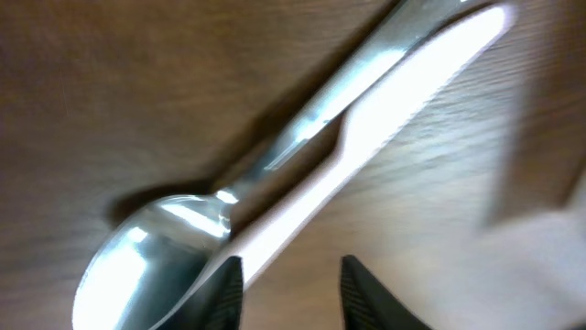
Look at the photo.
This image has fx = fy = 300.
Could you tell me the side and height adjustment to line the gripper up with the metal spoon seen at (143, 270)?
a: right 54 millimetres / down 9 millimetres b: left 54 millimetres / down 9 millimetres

b: left 54 millimetres / down 9 millimetres

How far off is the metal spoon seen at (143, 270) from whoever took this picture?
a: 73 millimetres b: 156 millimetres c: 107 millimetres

c: 107 millimetres

